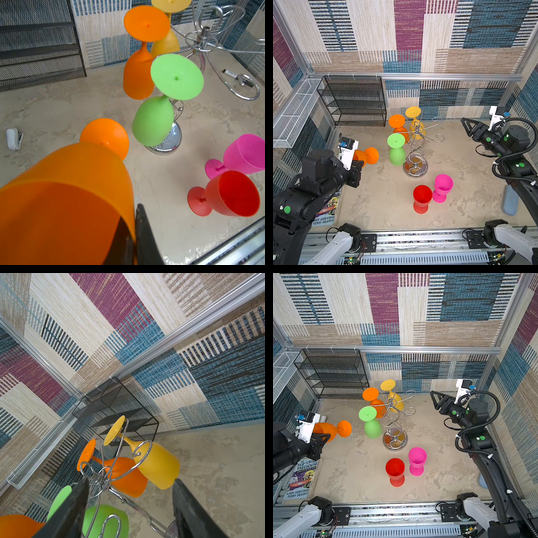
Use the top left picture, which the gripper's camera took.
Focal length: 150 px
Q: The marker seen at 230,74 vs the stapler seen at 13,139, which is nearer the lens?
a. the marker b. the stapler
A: b
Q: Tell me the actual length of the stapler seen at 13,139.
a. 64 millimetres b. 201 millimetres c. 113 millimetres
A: a
